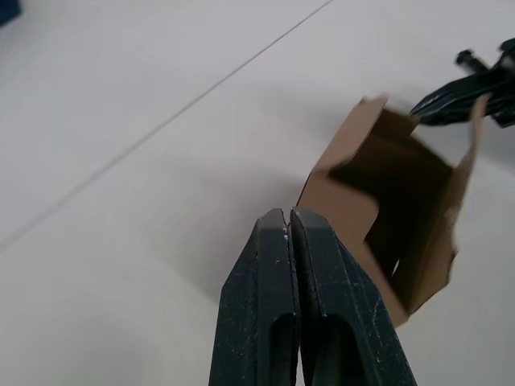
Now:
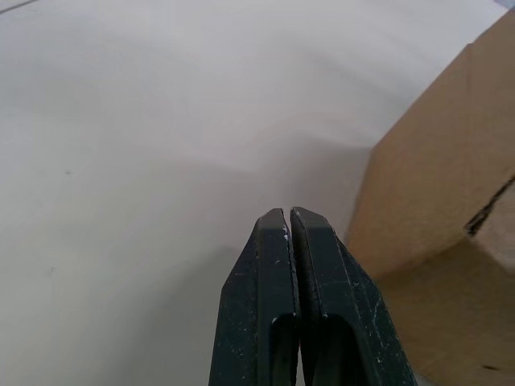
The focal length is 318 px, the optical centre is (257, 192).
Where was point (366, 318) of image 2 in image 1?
on the gripper
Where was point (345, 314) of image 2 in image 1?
on the gripper
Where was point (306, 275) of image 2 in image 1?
on the gripper
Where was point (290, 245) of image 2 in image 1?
on the gripper
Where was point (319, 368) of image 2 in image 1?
on the gripper
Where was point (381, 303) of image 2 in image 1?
on the gripper
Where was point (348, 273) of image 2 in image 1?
on the gripper
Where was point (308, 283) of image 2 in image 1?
on the gripper
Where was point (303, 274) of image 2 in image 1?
on the gripper
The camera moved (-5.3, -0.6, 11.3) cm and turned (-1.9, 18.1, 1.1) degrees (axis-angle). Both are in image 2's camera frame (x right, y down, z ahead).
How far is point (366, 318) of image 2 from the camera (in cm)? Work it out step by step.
Match in image 1: it moves with the camera, so can't triangulate
Depth by eye ≈ 5.8 cm
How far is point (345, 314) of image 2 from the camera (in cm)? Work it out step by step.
Match in image 1: it moves with the camera, so can't triangulate
Depth by eye ≈ 5.6 cm
